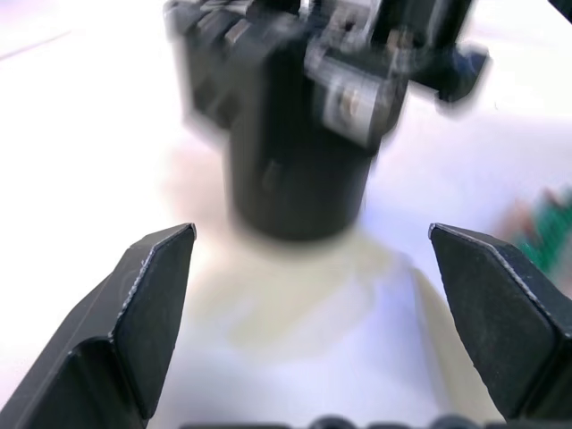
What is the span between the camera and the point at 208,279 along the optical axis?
0.103 metres

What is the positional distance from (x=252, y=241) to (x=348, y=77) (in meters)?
0.062

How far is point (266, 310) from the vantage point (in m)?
0.097

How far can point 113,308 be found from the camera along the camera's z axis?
0.061 m

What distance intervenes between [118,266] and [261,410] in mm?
44

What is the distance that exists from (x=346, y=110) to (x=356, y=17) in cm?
1.9

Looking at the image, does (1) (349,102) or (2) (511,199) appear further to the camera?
(2) (511,199)

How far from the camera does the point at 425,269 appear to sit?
108 mm

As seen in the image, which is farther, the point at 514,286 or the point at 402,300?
the point at 402,300

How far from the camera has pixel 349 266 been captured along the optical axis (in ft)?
0.356

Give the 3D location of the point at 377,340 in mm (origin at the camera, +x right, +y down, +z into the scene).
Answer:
(24, 34, 93)

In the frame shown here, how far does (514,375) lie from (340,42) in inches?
2.85

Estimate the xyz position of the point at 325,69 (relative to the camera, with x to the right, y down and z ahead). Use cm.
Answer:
(0.8, -2.9, 7.0)

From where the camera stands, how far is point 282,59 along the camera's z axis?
0.069m

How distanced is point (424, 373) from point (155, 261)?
0.229 ft

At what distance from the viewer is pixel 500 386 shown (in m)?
0.068

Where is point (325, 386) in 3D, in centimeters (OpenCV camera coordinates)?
(0.9, 4.1, 8.3)

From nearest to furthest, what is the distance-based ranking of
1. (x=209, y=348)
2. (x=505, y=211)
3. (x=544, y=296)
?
(x=544, y=296) < (x=209, y=348) < (x=505, y=211)

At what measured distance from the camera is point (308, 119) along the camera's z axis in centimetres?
7.7

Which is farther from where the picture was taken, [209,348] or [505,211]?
[505,211]

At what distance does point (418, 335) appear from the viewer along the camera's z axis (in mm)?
94

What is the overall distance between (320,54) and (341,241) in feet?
0.204

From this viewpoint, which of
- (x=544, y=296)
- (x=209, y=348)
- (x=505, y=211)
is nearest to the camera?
(x=544, y=296)
